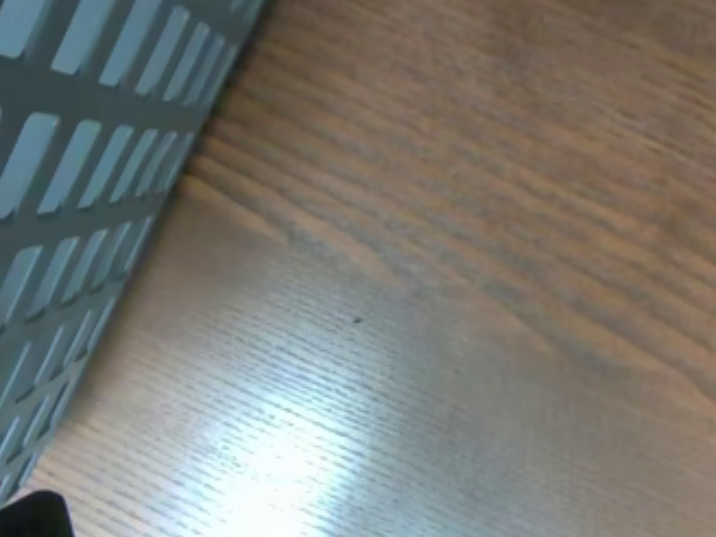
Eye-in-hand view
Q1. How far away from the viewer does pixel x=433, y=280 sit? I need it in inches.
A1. Close to 13 in.

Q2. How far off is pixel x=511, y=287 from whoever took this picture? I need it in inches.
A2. It's 12 in away.

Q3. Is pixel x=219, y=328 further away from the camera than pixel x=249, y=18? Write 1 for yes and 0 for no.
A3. 1

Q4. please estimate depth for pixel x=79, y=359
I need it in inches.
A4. Depth: 11 in.

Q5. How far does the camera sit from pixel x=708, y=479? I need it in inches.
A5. 12 in from the camera.

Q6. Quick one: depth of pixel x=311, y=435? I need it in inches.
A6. 13 in from the camera.

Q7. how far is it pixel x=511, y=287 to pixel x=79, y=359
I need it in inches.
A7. approx 7 in

